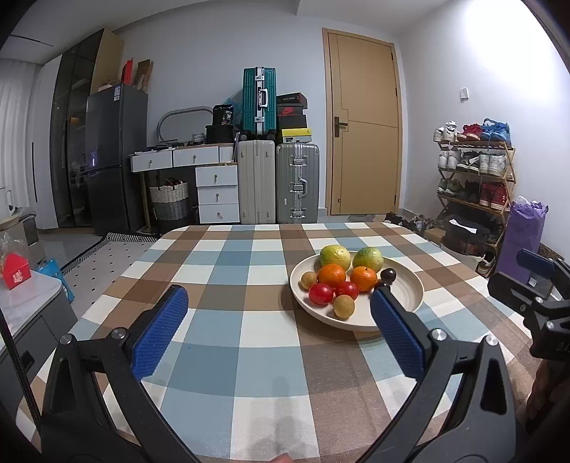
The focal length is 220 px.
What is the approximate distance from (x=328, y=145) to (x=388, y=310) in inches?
91.95

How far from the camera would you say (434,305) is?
0.813ft

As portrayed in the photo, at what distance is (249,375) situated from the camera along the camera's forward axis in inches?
6.77

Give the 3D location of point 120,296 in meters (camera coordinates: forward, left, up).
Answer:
(0.269, 0.253, -0.118)

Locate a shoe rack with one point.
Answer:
(474, 178)

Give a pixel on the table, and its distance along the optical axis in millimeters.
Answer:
(228,271), 374 millimeters

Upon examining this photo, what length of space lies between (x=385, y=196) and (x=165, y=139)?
2.62 meters

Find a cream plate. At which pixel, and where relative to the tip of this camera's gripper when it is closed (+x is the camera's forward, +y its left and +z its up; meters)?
(410,292), offset (0.144, -0.198, -0.070)

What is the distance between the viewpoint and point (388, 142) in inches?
87.58

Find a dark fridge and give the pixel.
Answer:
(114, 157)

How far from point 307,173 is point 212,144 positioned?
32.14 inches

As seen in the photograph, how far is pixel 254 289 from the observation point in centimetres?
32.0

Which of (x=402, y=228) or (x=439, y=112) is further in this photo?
(x=439, y=112)

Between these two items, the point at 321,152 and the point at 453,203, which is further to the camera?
the point at 321,152

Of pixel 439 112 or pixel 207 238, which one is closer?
pixel 207 238

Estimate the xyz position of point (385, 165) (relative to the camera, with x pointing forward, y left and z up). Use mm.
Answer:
(2310, -1268, 677)

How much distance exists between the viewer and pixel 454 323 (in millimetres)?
201

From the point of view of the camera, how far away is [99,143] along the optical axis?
1.49 metres

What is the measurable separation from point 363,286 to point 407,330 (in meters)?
0.24

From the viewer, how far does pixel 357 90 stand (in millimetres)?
2017

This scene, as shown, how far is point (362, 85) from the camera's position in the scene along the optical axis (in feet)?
6.55
